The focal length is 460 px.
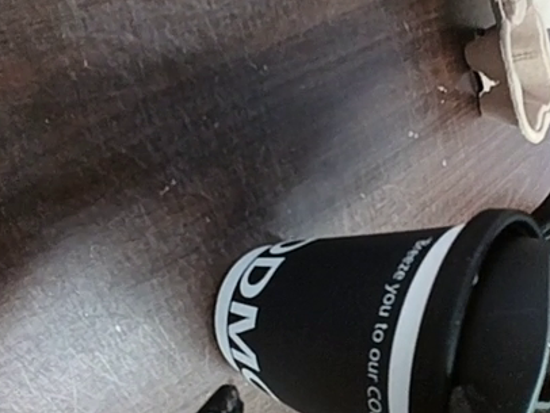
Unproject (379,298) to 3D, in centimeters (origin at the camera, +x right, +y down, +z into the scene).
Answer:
(2.7, 2.4, 11.5)

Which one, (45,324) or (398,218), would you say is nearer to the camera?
(45,324)

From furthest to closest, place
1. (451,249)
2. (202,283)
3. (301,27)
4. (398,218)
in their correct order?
(398,218) > (301,27) > (202,283) > (451,249)

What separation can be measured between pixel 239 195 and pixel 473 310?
0.369 ft

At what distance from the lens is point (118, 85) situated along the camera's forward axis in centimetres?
15.1

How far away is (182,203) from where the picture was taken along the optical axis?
0.172 m

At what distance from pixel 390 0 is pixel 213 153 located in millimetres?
148

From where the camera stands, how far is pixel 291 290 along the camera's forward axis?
14.6 centimetres

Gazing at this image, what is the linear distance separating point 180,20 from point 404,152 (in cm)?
15.3

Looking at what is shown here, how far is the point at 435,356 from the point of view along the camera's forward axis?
3.71 inches

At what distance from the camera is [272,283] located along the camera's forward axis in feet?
0.516

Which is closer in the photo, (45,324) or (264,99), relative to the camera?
(45,324)

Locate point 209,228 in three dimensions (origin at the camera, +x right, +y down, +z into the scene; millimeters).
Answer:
(-26, 9, 180)

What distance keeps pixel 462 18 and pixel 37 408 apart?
344 millimetres

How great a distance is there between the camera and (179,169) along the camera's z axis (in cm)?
17.0

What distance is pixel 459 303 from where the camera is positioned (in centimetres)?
9.7

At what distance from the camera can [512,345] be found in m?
0.089

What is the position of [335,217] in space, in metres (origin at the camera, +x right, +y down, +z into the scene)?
(0.030, 0.005, 0.226)

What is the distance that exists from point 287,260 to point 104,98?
0.281 feet

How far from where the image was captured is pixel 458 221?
308 millimetres

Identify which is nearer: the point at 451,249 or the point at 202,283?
the point at 451,249

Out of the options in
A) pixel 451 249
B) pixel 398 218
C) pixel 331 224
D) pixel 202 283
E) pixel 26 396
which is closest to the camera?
pixel 451 249
